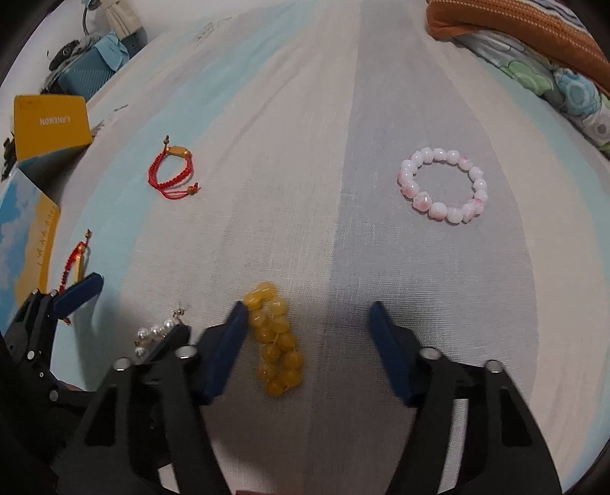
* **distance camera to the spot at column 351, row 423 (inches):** 3.7
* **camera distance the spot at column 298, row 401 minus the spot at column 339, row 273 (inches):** -1.0
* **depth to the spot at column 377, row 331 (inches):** 3.9
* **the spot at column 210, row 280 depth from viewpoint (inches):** 5.2
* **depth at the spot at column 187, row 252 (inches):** 5.6
